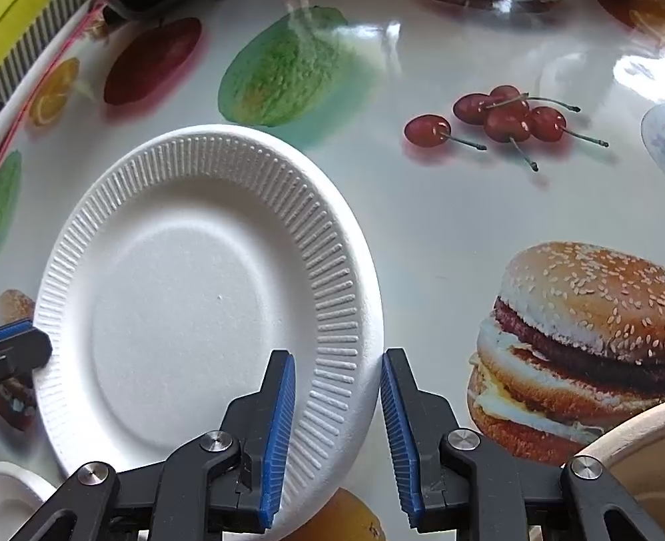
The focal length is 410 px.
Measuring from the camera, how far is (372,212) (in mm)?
158

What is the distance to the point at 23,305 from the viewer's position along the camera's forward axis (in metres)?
0.207

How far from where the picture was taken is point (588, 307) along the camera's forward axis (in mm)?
125

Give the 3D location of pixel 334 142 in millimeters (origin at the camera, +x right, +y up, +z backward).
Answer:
(1, 56, -173)

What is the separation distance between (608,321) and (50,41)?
55.9cm

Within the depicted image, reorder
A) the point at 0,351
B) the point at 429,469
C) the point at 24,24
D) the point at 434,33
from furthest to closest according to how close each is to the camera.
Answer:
the point at 24,24 > the point at 434,33 > the point at 0,351 > the point at 429,469

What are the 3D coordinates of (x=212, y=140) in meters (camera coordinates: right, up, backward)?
(-0.049, 0.053, -0.158)

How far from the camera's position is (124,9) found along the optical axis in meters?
0.231

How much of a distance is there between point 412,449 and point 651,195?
0.139m

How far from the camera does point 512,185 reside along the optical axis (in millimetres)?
146

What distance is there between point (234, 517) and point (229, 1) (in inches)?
11.52

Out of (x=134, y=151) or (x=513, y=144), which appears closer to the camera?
(x=513, y=144)

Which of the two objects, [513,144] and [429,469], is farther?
[513,144]

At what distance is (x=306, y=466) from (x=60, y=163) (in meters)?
0.254

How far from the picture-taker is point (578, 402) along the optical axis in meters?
0.117

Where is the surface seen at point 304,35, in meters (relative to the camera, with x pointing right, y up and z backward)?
(-0.015, 0.130, -0.201)

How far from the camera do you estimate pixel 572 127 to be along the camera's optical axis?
0.145 meters

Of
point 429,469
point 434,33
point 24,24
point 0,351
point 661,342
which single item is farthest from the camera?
point 24,24

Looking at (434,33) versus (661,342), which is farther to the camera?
(434,33)

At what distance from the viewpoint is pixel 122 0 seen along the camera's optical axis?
0.729 ft

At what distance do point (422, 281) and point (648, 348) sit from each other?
0.090 metres

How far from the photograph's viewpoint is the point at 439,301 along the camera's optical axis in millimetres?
142

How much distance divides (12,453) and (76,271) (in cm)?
13.7
